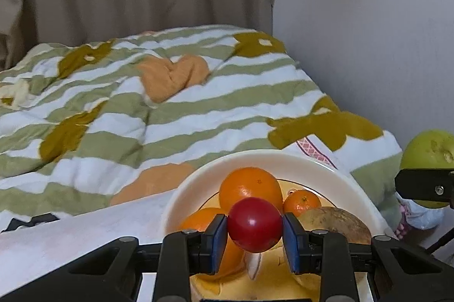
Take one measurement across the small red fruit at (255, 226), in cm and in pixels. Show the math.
Actual size ≈ 3.0 cm
Opposite edges: (255, 197), (255, 253)
Size in pixels = 253 - 197 = 56 px
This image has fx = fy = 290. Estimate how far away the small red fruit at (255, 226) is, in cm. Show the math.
Depth = focal length × actual size / size in pixels = 290 × 3.0 / 56 = 15.5 cm
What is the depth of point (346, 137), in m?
0.509
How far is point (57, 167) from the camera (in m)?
0.486
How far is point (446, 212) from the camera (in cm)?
63.7
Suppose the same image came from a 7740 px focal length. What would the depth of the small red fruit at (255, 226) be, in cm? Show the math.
Depth = focal length × actual size / size in pixels = 7740 × 3.0 / 56 = 414.6 cm
